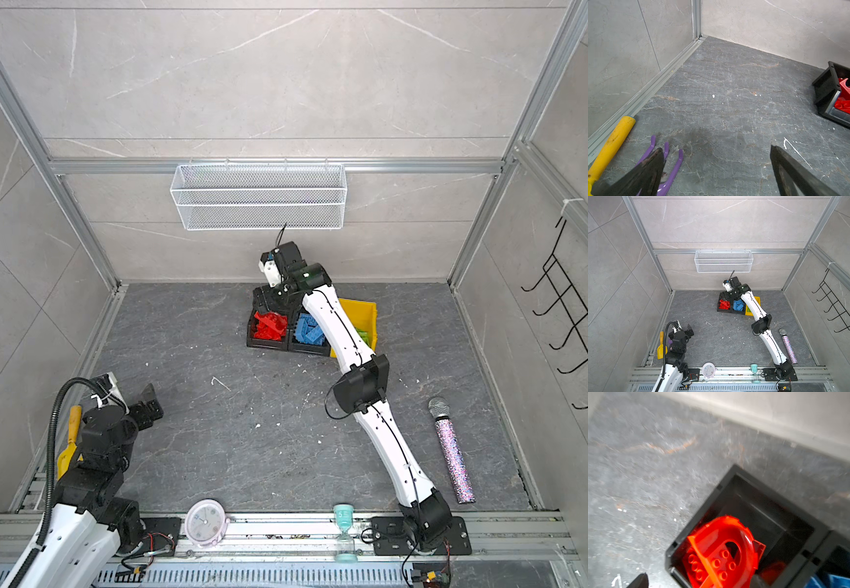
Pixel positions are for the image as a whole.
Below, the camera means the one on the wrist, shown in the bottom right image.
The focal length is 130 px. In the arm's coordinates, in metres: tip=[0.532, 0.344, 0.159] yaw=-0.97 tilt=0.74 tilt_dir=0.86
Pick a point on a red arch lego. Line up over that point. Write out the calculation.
Red arch lego: pixel (723, 556)
Where the gripper would land: (711, 563)
Gap right in the image ≈ 0.014 m
Gap up in the image ≈ 0.006 m
Image right, in the arm's axes = (cos(yaw), sin(yaw)) = (cos(-0.97), sin(-0.97)) = (0.565, -0.825)
Image up, in the arm's axes = (-sin(yaw), cos(yaw)) = (0.825, 0.565)
Move = gap right × image right + gap up × image up = 0.014 × (0.565, -0.825) + 0.006 × (0.825, 0.565) = (0.013, -0.008) m
Goal = tip + move = (0.532, 0.344) + (0.013, -0.008) = (0.545, 0.336) m
Distance to move = √(0.013² + (-0.008)²) = 0.015 m
Lined up to begin with (within 0.02 m)? 0.015 < 0.02, so yes
